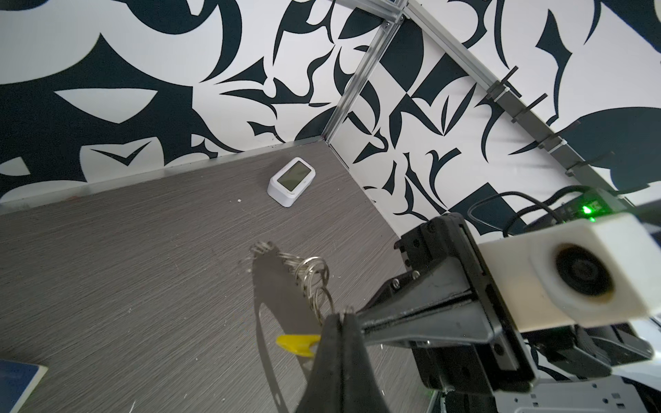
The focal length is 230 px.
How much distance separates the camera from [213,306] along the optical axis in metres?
0.413

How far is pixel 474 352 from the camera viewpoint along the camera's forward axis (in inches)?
5.67

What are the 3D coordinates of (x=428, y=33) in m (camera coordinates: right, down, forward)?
(0.228, -0.393, 0.591)

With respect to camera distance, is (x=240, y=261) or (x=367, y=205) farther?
(x=367, y=205)

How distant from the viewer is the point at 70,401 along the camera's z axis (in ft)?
0.947

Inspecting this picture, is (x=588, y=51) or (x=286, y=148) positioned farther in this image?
(x=286, y=148)

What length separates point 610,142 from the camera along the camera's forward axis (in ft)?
1.527

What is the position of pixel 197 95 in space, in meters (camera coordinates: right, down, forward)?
(-0.279, -0.188, 0.453)

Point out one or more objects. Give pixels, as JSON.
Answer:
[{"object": "yellow-headed key", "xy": [297, 344]}]

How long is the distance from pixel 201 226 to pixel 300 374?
0.333 m

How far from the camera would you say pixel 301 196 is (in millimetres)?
658

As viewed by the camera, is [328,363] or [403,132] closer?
[328,363]

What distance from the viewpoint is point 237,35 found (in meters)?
0.419

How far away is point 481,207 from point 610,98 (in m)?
0.316

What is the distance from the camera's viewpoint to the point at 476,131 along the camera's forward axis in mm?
603

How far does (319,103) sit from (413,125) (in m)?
0.302

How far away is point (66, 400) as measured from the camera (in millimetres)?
288

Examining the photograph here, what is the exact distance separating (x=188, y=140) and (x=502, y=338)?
608mm
